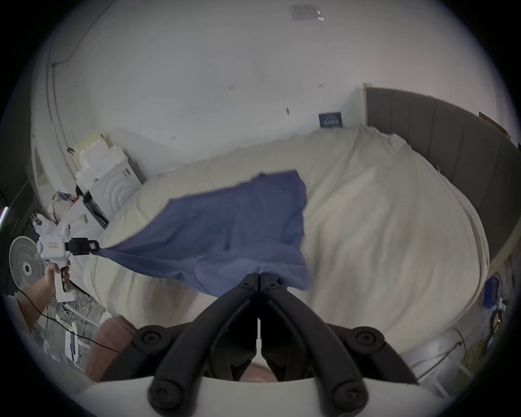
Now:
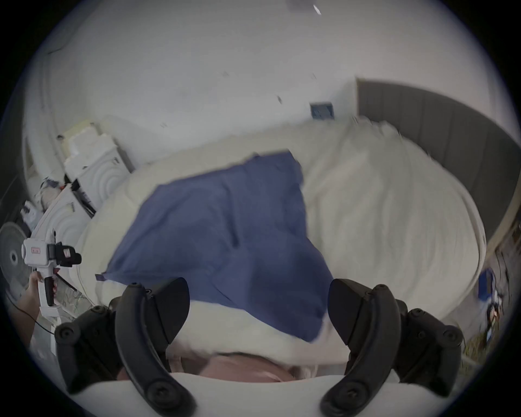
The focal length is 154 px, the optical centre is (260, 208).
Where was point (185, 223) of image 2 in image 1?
[192, 242]
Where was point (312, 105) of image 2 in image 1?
[320, 115]
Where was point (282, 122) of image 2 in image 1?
[290, 133]
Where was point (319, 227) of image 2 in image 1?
[317, 253]
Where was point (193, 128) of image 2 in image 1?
[203, 140]
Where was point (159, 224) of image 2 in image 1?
[168, 241]
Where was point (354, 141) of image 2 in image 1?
[361, 155]
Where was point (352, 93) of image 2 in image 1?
[361, 101]
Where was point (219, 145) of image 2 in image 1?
[227, 158]
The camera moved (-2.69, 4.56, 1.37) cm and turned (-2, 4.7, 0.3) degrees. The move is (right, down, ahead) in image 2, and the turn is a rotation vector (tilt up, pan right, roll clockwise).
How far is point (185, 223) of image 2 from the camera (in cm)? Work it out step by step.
Match in image 1: (192, 242)
Lens distortion: too large to triangulate
Estimated depth ≈ 38.8 cm
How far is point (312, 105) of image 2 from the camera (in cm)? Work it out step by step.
Match in image 1: (320, 115)
Lens distortion: too large to triangulate
Estimated depth ≈ 94.1 cm
